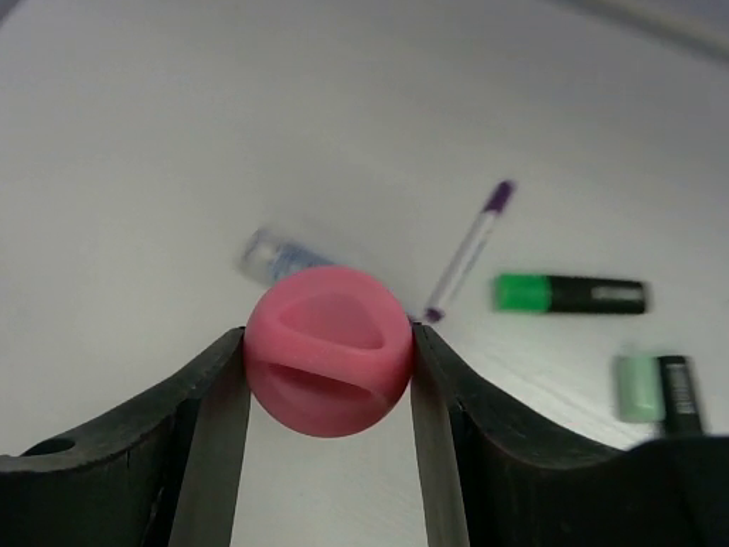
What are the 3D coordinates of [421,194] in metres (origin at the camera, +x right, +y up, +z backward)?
(0.043, 0.060, -0.427)

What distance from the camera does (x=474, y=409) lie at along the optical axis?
0.299ft

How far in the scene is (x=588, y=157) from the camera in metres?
0.436

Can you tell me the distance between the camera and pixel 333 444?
0.370 metres

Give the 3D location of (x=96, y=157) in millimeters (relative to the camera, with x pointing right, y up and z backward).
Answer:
(-215, 93, -441)

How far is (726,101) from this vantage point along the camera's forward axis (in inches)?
17.73

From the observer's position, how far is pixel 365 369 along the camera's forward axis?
0.125m

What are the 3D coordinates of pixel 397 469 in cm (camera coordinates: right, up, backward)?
(2.1, -12.8, -36.5)

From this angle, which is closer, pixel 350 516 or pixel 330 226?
pixel 350 516

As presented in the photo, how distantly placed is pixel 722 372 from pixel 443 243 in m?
0.208

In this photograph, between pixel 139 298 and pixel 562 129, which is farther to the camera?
pixel 562 129

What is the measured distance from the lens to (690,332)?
1.285 ft

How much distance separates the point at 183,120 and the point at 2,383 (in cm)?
23.9

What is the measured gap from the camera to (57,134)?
0.448 meters

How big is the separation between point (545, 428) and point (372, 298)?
60 mm

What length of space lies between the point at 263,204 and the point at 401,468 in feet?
0.706

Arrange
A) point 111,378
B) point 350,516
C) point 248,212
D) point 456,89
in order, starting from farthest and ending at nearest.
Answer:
point 456,89 → point 248,212 → point 111,378 → point 350,516

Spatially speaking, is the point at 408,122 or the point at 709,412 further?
the point at 408,122

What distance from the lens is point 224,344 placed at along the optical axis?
0.131 metres

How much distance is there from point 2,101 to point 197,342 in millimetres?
279

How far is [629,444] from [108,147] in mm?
442

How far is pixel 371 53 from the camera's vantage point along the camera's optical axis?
470 mm

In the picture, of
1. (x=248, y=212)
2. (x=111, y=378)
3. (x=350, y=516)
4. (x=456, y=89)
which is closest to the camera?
(x=350, y=516)
